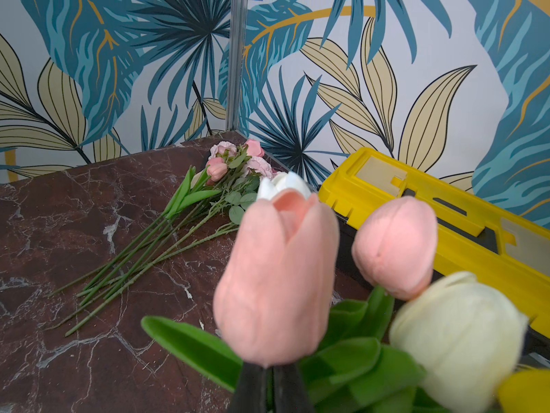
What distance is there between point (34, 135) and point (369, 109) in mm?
749

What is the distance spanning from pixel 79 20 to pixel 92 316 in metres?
0.529

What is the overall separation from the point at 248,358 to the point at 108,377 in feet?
1.098

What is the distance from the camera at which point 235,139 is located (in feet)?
2.502

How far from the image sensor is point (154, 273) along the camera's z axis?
15.20 inches

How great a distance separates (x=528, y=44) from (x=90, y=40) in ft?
2.551

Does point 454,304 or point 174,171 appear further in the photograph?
point 174,171

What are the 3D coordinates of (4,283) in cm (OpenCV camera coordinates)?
(-39.8, 10.5, 33.1)

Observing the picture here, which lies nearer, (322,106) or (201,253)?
(201,253)

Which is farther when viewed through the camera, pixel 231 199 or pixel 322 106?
pixel 322 106

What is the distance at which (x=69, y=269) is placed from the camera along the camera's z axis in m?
0.364

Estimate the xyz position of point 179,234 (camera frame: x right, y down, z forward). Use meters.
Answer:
(-0.188, 0.051, 0.451)

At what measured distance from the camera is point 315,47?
21.57 inches

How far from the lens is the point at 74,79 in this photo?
495 millimetres

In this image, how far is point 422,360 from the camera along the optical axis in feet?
0.271

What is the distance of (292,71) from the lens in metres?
0.611

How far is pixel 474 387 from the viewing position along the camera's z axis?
0.076 meters
